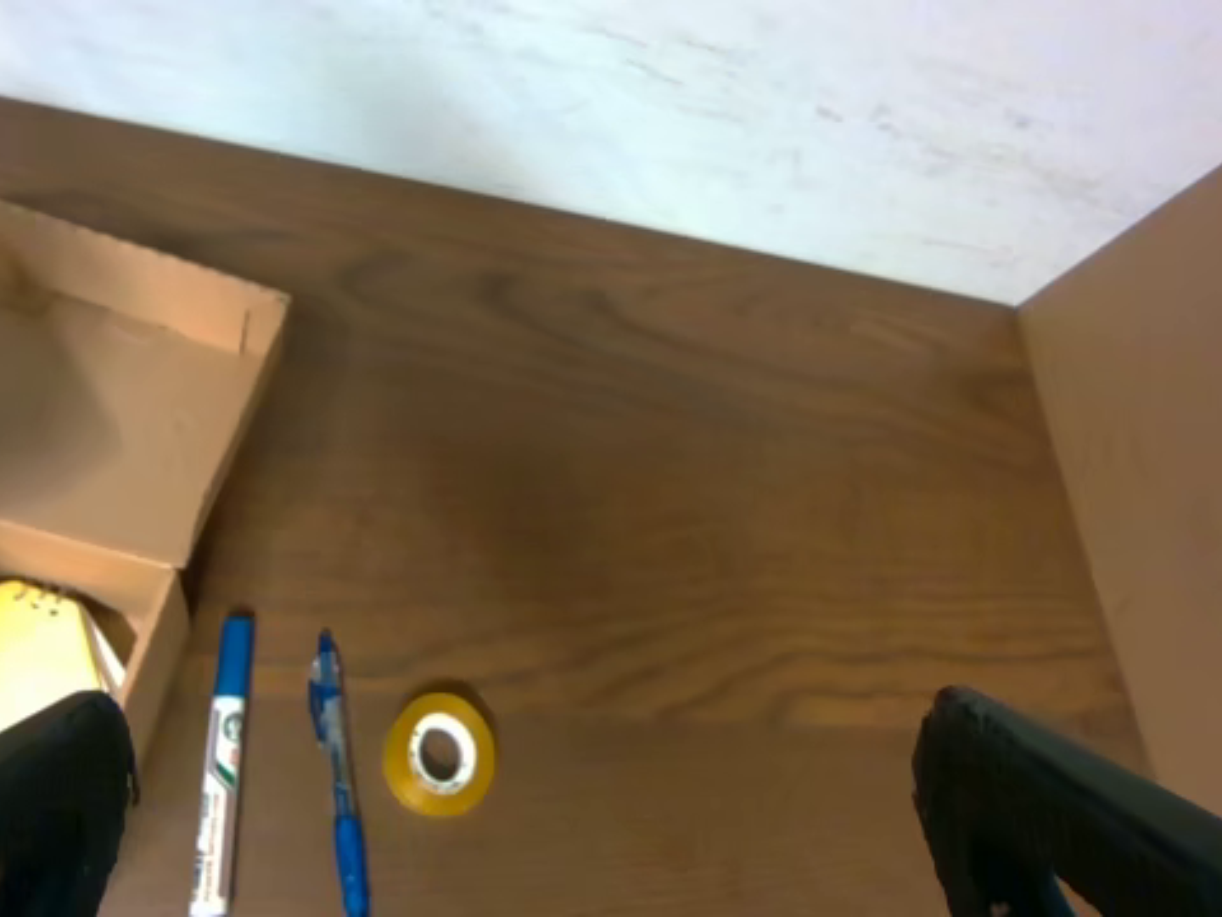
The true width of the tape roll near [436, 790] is 54 millimetres.
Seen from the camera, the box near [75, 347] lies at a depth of 383 millimetres.
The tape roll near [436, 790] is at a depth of 399 millimetres.
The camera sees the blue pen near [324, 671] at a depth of 418 millimetres.
